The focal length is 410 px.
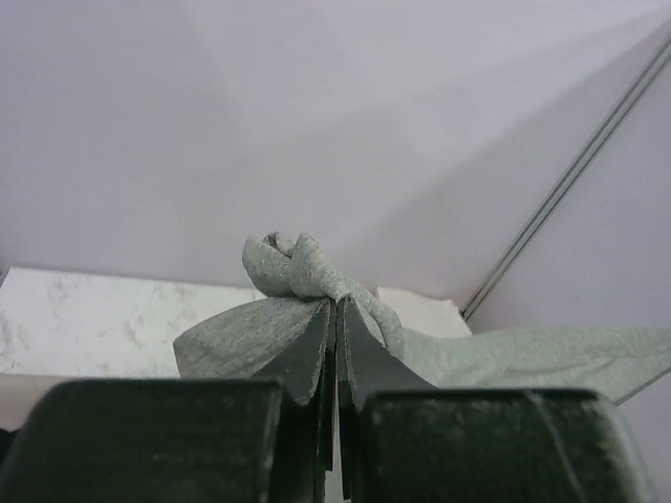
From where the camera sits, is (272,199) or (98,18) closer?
(98,18)

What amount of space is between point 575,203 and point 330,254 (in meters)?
0.624

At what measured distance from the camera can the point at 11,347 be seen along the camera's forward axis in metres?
0.676

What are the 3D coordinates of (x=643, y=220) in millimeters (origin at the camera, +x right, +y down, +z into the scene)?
(651, -71, 875)

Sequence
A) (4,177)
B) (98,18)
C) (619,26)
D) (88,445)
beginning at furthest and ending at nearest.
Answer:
(619,26) → (4,177) → (98,18) → (88,445)

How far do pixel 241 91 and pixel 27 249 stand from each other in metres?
0.519

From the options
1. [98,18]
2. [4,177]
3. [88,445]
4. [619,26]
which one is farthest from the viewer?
[619,26]

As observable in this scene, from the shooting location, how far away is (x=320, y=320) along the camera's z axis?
0.378 feet

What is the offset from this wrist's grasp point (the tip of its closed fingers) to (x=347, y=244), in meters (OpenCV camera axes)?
(0.017, -0.040, 0.845)

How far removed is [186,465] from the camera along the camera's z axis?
3.0 centimetres

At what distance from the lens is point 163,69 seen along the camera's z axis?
0.648 meters

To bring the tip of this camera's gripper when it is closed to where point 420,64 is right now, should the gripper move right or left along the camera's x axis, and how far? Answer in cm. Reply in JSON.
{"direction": "right", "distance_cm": 14.9}

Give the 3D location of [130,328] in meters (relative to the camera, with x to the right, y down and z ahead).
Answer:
(-0.407, 0.145, 0.789)

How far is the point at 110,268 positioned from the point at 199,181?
284 mm

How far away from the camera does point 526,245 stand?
3.712 ft

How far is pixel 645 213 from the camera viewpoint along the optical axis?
0.875 meters

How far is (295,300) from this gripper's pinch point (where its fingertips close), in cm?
3.3

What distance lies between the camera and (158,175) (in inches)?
29.91

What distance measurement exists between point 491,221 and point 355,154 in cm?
44.8

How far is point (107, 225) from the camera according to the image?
2.615 feet

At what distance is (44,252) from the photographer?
0.797m

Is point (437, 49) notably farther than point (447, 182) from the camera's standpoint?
No

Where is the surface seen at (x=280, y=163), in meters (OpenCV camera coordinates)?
(-0.120, -0.176, 0.811)

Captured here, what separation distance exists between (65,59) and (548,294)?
1118 millimetres

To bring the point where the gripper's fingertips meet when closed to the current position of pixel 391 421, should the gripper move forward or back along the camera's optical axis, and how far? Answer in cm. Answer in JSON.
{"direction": "back", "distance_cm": 11.7}

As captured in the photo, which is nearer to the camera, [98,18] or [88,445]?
[88,445]

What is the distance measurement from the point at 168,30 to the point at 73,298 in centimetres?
52.8
